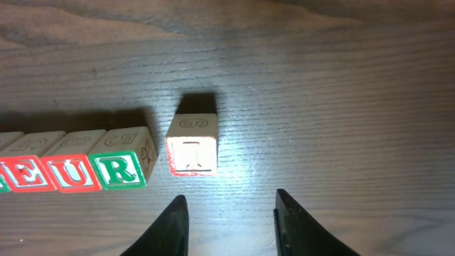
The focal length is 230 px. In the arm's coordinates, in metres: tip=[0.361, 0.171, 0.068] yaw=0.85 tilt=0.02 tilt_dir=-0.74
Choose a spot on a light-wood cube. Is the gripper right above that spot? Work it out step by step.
Light-wood cube: at (27, 178)
Spot straight below the gripper: (225, 128)
Error right in the image ~ -0.128 m
Error up in the image ~ -0.021 m
Image right, in the arm's axes = (cos(yaw), sin(yaw)) = (cos(0.85), sin(0.85)) = (0.660, 0.751)
Image up, in the arm's axes = (-sin(yaw), cos(yaw)) = (-0.751, 0.660)
Move = error right * image right + error up * image up = -0.128 * (0.660, 0.751) + (-0.021) * (-0.751, 0.660) = (-0.069, -0.110) m
New position = tip + move = (0.361, 0.171) + (-0.069, -0.110) = (0.292, 0.061) m
Length of the move = sqrt((-0.069)**2 + (-0.110)**2) = 0.130 m
Lined up (within 0.02 m)? 0.130 >= 0.02, so no
